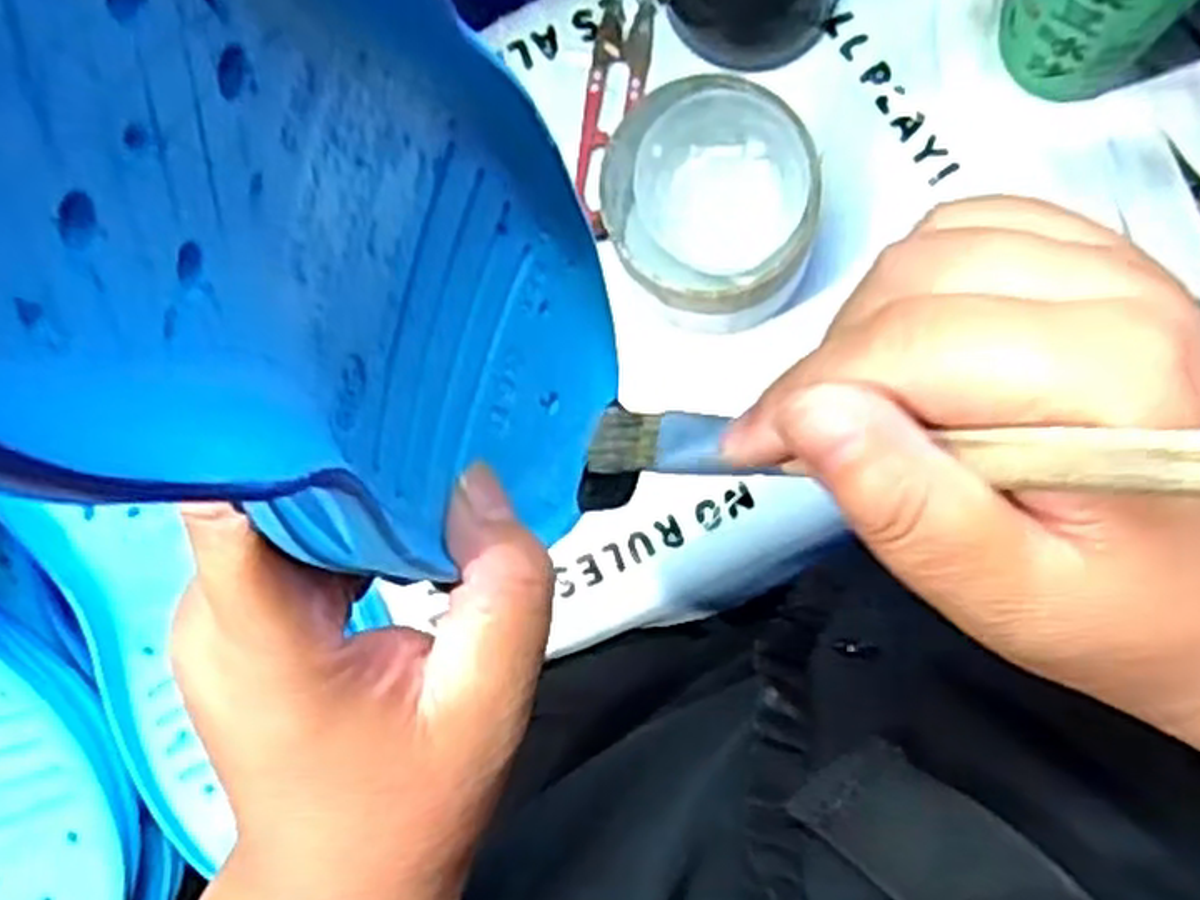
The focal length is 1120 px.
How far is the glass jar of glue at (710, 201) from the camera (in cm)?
44.1
